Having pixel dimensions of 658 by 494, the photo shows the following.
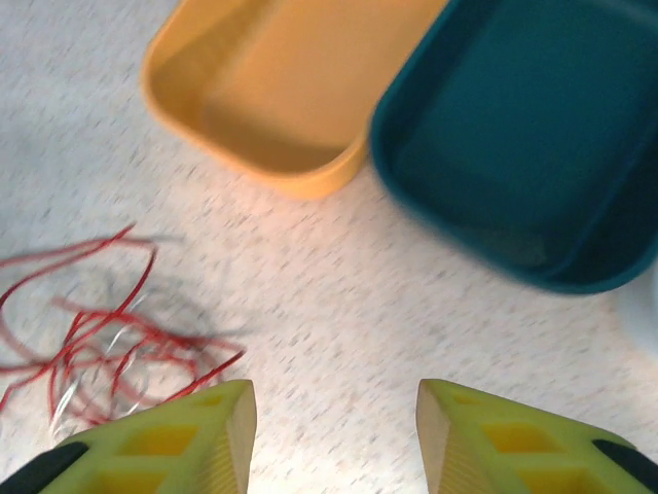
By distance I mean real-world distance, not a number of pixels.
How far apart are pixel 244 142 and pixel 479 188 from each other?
0.177 m

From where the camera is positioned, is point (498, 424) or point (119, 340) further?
point (119, 340)

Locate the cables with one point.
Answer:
(93, 349)

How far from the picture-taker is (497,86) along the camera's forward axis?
29.0 centimetres

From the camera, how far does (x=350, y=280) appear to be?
0.280 m

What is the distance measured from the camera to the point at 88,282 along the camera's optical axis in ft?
1.012

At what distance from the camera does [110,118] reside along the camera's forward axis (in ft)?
1.108

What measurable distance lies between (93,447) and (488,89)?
31.1cm

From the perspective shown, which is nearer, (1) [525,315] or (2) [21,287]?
(1) [525,315]

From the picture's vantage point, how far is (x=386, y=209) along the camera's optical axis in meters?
0.287

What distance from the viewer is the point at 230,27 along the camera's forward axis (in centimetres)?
30.9

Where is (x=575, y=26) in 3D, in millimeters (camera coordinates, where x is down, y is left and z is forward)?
(-164, -179, 291)

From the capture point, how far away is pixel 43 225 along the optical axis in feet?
1.067

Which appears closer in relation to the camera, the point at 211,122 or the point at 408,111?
the point at 408,111

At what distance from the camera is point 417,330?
267mm

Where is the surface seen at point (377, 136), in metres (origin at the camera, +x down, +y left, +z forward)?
(-0.065, -0.027, 0.227)

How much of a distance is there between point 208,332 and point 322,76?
0.212 meters

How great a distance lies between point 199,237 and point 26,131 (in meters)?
0.197
